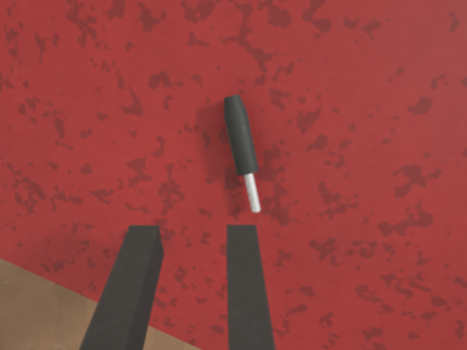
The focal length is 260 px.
L/R of the plug w.r.t. gripper: Right.
axial distance tip to the plug: 2.5 centimetres.
fingertips to the spot at pixel x=52, y=291: 12.7 centimetres.
the spot at pixel x=319, y=211 left/right from fingers: Right: 5.2 centimetres.
the spot at pixel x=356, y=69 offset from the gripper tips along pointing direction: 3.4 centimetres.
